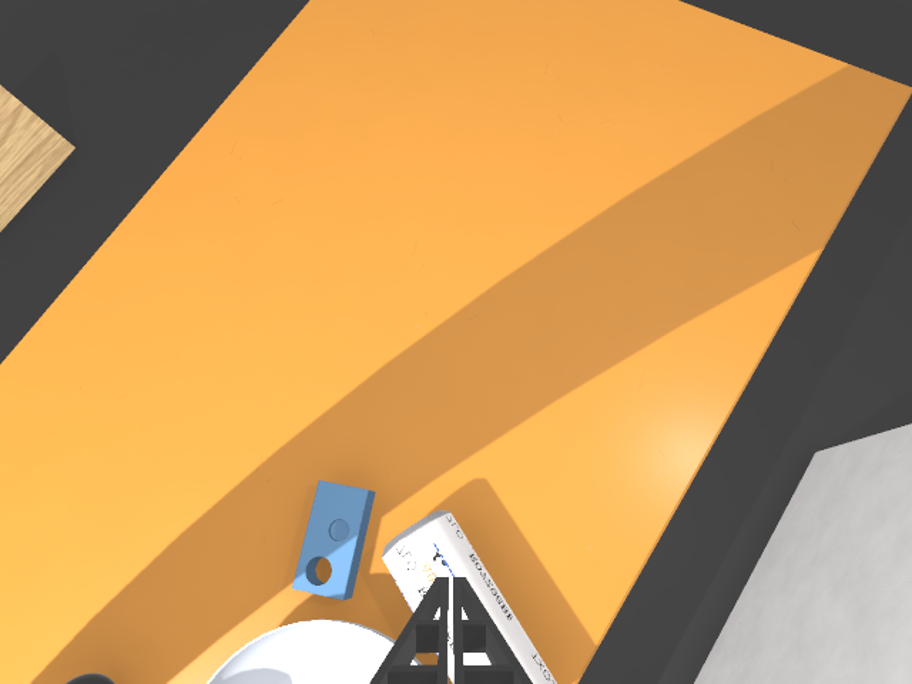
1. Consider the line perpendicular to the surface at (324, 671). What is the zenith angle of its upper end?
approx. 0 deg
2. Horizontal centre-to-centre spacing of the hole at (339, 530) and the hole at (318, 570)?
approx. 0.029 m
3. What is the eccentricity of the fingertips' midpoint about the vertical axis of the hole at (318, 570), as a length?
approx. 0.130 m
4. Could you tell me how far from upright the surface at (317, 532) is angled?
approx. 90 deg
